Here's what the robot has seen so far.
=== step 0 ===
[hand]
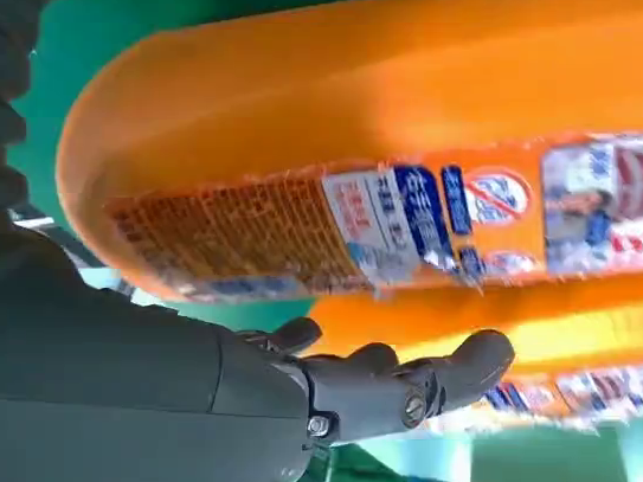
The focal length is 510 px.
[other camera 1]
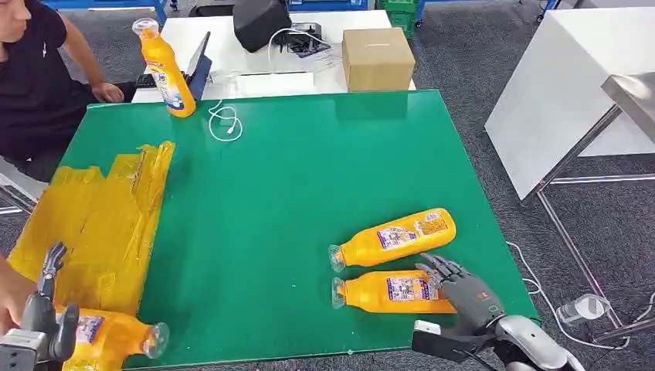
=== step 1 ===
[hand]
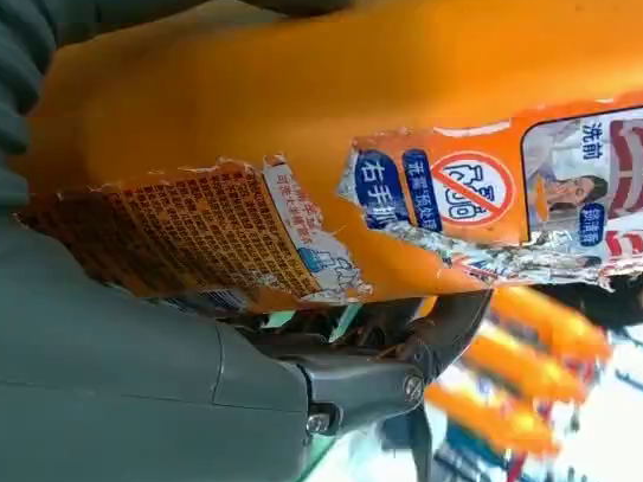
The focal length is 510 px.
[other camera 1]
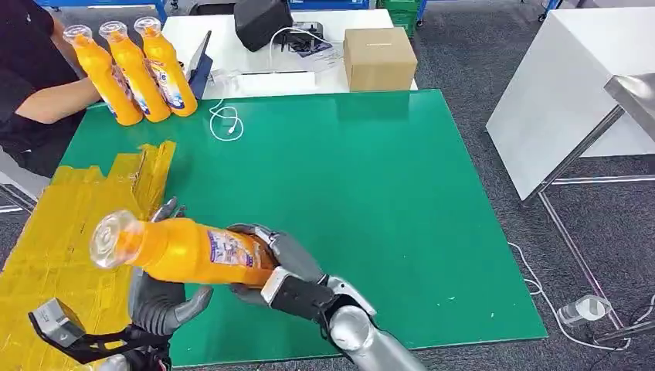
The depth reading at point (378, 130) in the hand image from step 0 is 117 mm.
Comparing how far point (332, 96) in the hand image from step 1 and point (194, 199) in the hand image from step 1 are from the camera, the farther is point (194, 199) in the hand image from step 1.
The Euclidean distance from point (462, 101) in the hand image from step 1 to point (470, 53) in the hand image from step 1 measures 10 mm.
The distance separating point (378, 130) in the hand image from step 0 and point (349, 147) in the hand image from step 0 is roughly 8 mm.
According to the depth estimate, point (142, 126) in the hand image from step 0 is 135 mm from the camera.
